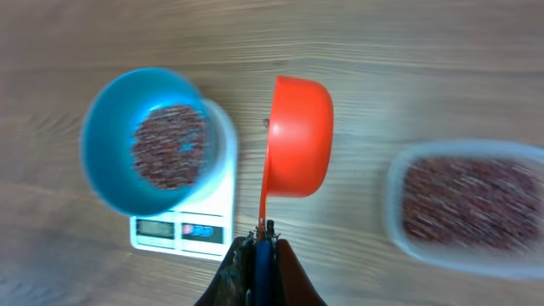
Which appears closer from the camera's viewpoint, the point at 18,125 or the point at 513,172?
the point at 513,172

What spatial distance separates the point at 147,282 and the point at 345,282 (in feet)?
0.93

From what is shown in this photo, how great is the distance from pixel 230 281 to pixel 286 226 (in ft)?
1.02

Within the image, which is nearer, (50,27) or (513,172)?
(513,172)

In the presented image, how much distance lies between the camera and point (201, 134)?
35.2 cm

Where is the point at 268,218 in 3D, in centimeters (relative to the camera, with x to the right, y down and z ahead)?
(-0.2, 9.0, 37.0)

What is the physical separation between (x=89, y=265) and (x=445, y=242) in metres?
0.50

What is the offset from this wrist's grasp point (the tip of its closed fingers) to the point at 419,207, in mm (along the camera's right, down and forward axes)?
(160, 25, 197)

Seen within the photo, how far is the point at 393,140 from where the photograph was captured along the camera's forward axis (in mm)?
340

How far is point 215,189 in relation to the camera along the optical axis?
36.5 centimetres

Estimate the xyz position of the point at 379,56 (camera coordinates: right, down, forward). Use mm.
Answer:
(141, -122, 352)

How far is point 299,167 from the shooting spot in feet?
0.40

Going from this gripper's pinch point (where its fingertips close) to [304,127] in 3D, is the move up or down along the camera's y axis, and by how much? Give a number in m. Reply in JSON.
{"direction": "up", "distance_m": 0.046}

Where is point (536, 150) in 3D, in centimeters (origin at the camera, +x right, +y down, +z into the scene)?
(24.5, -0.1, 25.1)

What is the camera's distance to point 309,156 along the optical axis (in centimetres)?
12.2

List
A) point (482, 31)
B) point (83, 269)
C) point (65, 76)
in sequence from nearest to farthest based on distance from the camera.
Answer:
point (482, 31) → point (83, 269) → point (65, 76)

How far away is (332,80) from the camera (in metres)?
0.36

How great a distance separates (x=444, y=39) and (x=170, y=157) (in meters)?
0.38

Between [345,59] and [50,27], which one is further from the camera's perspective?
[50,27]

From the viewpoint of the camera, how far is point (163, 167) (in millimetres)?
362

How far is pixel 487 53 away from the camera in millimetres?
323

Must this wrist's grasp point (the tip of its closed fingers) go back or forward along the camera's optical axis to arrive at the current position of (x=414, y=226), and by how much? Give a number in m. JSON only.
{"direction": "forward", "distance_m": 0.197}

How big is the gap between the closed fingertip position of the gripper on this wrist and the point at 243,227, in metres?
0.29

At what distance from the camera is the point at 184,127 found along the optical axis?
35.8 cm

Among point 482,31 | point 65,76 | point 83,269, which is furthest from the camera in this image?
point 65,76

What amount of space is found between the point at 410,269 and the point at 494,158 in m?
0.15

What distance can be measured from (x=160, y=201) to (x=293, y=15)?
12.05 inches
